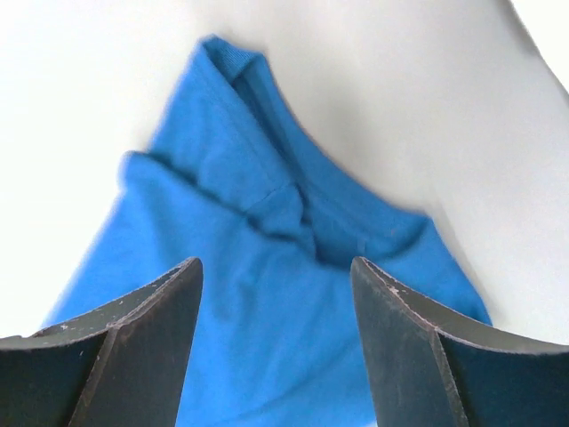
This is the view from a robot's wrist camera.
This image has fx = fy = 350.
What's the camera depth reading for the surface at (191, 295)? 5.1 inches
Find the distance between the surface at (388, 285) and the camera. 4.4 inches
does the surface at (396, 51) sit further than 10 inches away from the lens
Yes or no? No
